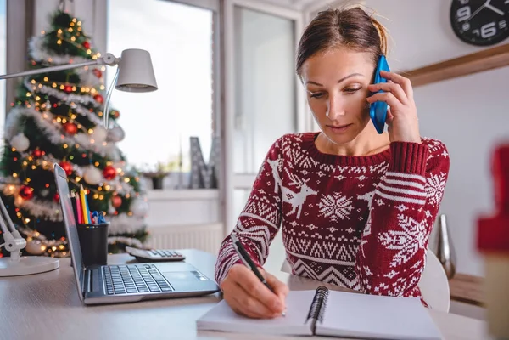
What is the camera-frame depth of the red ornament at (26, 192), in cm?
202.0
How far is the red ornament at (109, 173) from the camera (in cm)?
220.3
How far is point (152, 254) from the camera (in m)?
1.208
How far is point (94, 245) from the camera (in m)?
1.099
